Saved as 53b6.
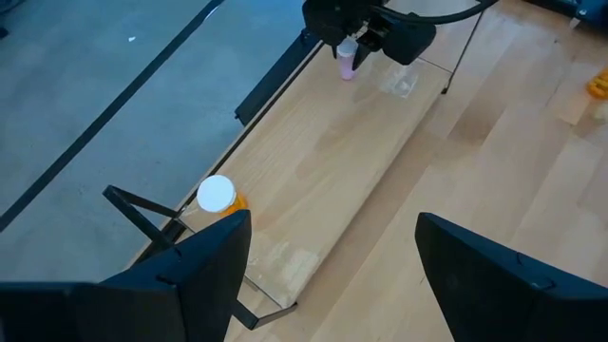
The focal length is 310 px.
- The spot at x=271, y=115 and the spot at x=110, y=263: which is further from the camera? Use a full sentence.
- Comparing the spot at x=271, y=115 with the spot at x=110, y=263, the object at greater depth is the spot at x=110, y=263.
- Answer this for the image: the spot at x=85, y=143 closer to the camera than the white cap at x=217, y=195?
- No.
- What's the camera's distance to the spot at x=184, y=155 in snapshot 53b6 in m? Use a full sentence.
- The distance between the lens and the spot at x=184, y=155 in snapshot 53b6 is 1.50 metres.
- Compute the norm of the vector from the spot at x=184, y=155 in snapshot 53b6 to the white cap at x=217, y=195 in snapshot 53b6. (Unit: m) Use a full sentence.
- The Euclidean distance from the spot at x=184, y=155 in snapshot 53b6 to the white cap at x=217, y=195 in snapshot 53b6 measures 1.24 metres.
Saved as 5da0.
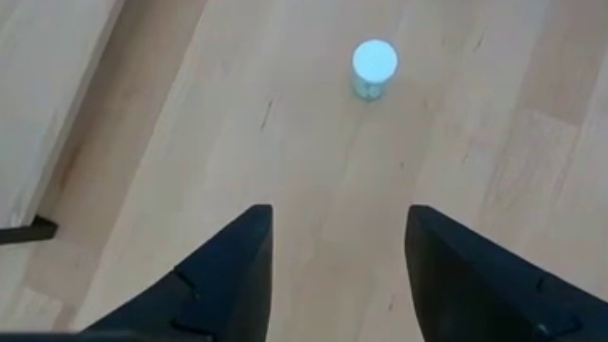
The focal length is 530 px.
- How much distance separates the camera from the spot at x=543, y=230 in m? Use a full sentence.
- From where the picture was taken, the spot at x=543, y=230 is about 0.36 metres away.
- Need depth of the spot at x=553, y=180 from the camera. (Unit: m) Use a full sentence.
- The spot at x=553, y=180 sits 0.37 metres from the camera.
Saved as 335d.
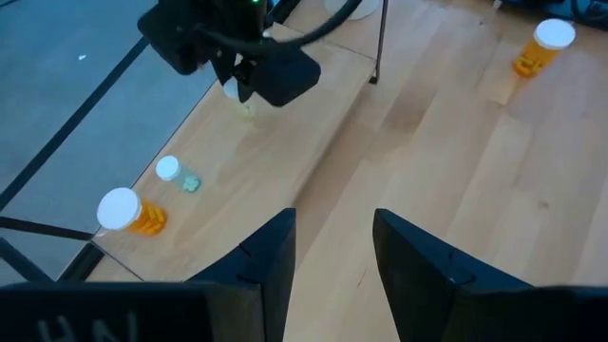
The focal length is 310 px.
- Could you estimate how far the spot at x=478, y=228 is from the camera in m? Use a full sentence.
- Seen from the camera, the spot at x=478, y=228 lies at a depth of 0.38 metres.
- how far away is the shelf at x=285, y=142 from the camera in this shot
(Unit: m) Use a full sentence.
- The image puts the shelf at x=285, y=142 at a depth of 0.41 metres.
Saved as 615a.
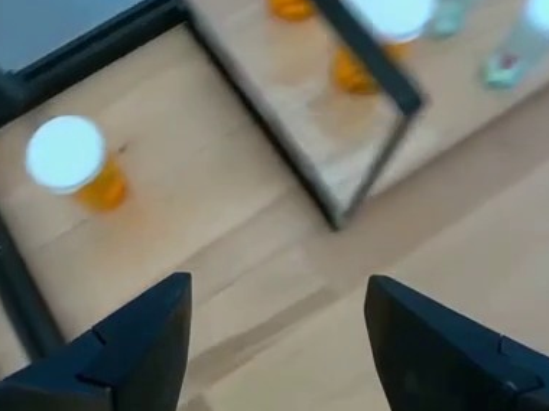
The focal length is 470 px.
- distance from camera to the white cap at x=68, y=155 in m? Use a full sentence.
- The white cap at x=68, y=155 is at a depth of 0.26 metres.
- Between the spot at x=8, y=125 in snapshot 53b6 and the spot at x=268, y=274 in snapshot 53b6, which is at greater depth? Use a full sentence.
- Depth comparison of the spot at x=8, y=125 in snapshot 53b6 and the spot at x=268, y=274 in snapshot 53b6: the farther is the spot at x=8, y=125 in snapshot 53b6.
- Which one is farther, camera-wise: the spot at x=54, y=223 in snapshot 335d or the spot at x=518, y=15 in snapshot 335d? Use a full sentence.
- Of the spot at x=54, y=223 in snapshot 335d and the spot at x=518, y=15 in snapshot 335d, the more remote from the camera is the spot at x=54, y=223 in snapshot 335d.
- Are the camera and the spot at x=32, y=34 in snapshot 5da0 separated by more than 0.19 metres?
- Yes.
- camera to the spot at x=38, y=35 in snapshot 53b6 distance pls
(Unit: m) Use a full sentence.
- From the look of it, the spot at x=38, y=35 in snapshot 53b6 is 1.95 metres from the camera.
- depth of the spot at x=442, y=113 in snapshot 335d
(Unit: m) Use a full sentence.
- From the lens, the spot at x=442, y=113 in snapshot 335d is about 0.44 metres away.
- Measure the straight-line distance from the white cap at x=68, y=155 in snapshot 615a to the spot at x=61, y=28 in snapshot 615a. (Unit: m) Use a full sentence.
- distance from the white cap at x=68, y=155 in snapshot 615a to the spot at x=61, y=28 in snapshot 615a is roughly 1.25 metres
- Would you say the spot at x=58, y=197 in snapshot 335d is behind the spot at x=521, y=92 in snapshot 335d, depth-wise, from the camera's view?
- Yes.
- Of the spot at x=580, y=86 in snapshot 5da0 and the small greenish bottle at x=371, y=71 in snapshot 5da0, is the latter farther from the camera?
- No.
